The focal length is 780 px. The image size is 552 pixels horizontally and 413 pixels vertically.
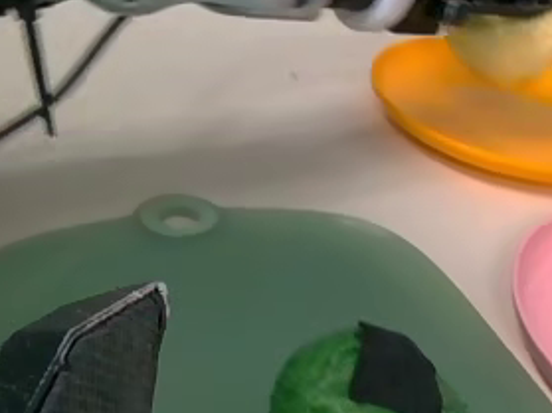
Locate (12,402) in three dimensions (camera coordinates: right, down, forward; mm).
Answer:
(-22, 17, 68)

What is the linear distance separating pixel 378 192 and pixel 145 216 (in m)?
0.12

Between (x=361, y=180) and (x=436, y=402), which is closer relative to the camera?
(x=436, y=402)

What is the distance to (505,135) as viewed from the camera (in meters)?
0.49

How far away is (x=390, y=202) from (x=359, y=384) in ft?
0.66

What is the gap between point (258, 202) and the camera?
0.39m

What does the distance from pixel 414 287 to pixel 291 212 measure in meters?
0.08

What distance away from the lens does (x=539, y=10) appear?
0.41m

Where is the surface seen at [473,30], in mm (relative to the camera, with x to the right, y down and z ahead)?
(109, -96, 425)

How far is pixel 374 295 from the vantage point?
13.09 inches

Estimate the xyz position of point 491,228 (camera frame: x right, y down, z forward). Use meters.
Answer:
(0.111, 0.011, 0.392)

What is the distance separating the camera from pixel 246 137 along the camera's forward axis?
0.45 m

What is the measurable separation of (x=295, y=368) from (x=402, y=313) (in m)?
0.11

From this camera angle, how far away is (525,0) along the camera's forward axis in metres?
0.40

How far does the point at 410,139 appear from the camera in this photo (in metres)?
0.47

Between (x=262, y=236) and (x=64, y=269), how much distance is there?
8.8 centimetres

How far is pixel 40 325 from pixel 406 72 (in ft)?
1.62

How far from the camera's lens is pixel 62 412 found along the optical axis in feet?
0.23

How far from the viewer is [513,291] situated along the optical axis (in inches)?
12.90
